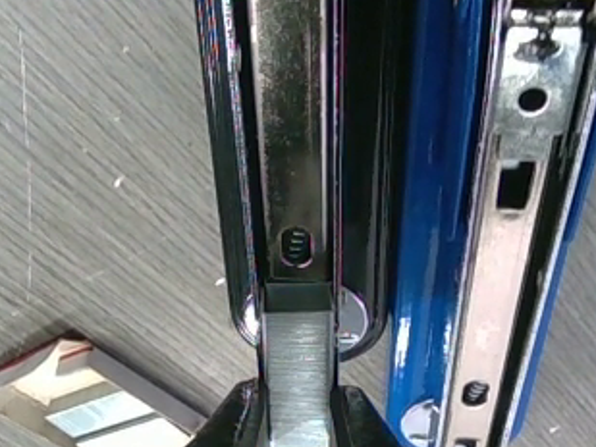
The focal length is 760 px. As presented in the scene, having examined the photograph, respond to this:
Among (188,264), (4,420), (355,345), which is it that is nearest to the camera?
(355,345)

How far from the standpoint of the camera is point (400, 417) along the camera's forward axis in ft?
0.56

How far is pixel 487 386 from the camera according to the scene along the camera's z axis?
5.96 inches

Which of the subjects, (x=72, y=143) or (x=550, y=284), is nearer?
(x=550, y=284)

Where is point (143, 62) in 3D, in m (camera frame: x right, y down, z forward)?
(-0.028, -0.029, 0.142)

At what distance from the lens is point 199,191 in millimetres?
162

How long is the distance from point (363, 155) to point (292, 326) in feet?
0.10

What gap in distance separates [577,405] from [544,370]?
0.02m

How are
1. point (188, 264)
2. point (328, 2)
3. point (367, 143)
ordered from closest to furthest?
point (328, 2), point (367, 143), point (188, 264)

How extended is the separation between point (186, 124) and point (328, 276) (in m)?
0.05

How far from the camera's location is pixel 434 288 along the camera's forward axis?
5.64 inches

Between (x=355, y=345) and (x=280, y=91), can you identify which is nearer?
(x=280, y=91)

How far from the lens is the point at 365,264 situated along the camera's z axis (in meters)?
0.13

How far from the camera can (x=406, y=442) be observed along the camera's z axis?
17.3 cm

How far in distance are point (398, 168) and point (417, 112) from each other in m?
0.01

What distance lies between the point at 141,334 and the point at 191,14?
93 mm

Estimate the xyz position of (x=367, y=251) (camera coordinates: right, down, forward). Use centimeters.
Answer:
(1.2, 0.5, 13.3)

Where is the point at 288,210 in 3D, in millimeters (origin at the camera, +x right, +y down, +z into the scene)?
(-1, -2, 118)

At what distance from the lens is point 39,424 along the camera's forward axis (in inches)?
8.83

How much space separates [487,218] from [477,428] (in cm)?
5.9

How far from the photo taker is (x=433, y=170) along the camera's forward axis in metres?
0.13

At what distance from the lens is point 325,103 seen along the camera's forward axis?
0.11 metres

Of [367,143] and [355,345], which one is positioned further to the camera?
[355,345]
